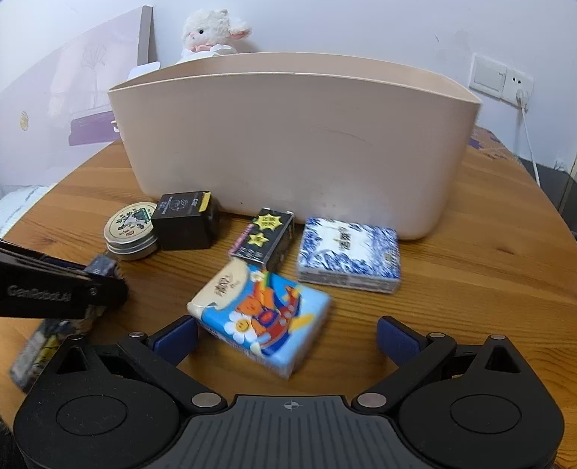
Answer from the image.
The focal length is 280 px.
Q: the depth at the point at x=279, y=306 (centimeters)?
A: 13.9 centimeters
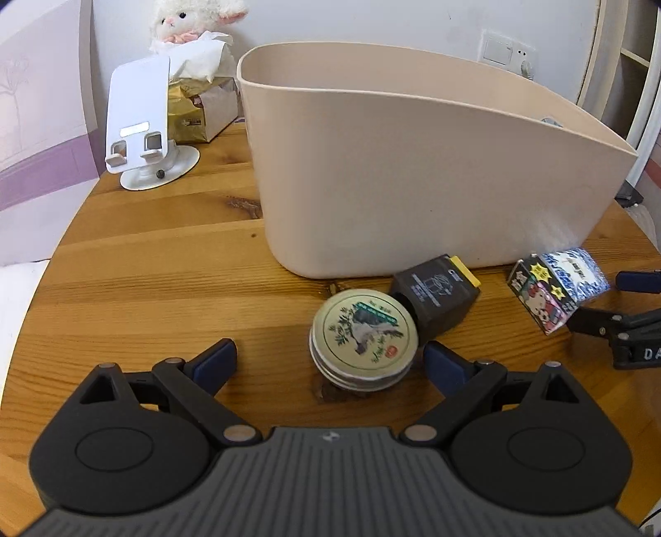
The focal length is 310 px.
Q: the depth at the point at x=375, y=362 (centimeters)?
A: 13.5 centimeters
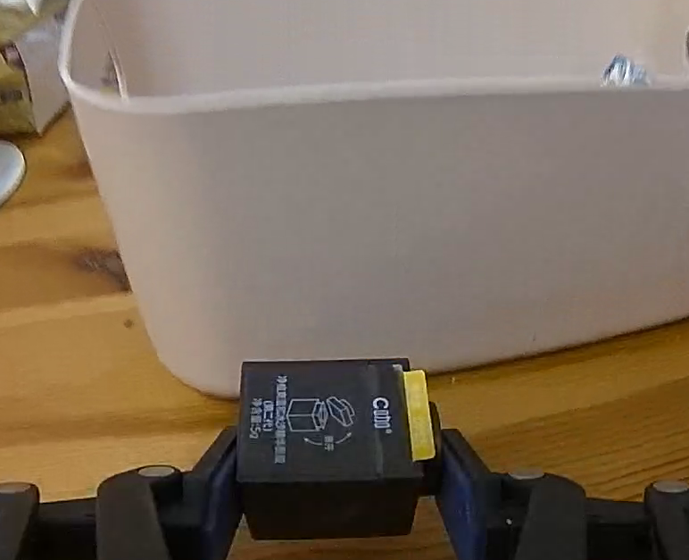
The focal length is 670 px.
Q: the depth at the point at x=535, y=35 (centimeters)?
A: 35.0 centimeters
